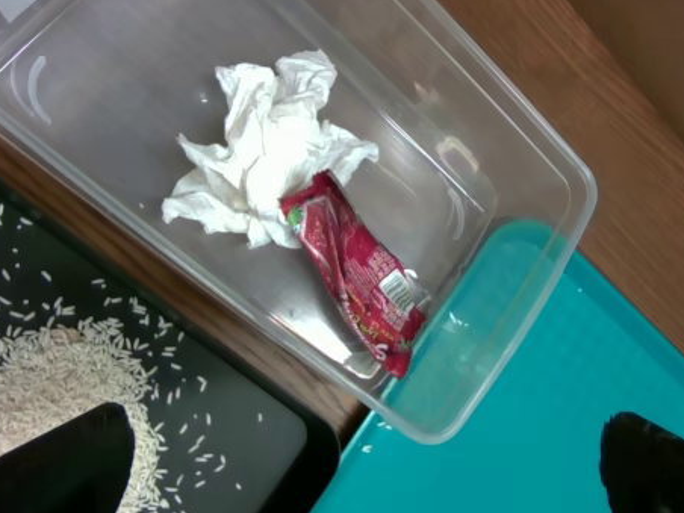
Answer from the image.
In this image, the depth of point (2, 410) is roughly 27cm.
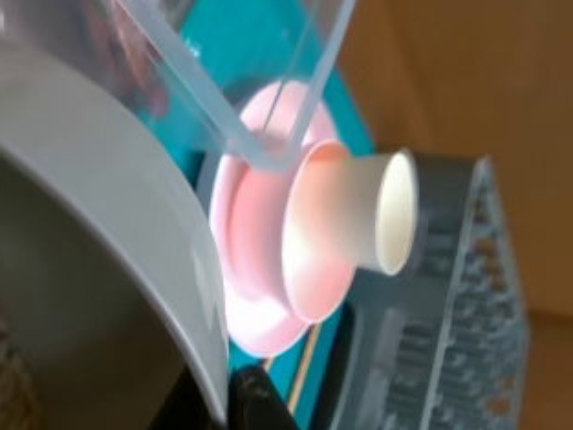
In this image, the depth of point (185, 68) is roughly 17cm.
